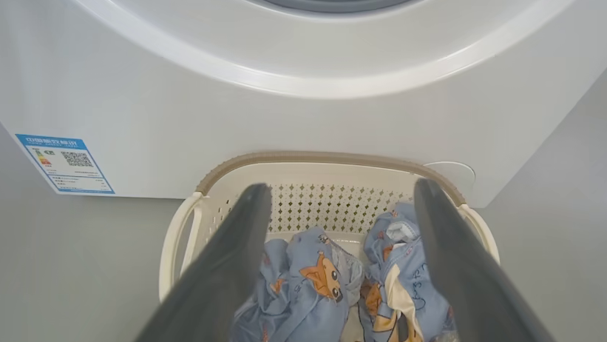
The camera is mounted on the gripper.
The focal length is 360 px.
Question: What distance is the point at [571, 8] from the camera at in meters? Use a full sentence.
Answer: The photo places the point at [571, 8] at a depth of 0.265 m.

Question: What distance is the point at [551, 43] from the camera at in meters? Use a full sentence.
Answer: The photo places the point at [551, 43] at a depth of 0.292 m.

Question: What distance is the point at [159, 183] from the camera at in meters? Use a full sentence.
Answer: The photo places the point at [159, 183] at a depth of 0.476 m.

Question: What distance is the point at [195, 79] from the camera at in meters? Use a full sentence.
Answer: The photo places the point at [195, 79] at a depth of 0.341 m.

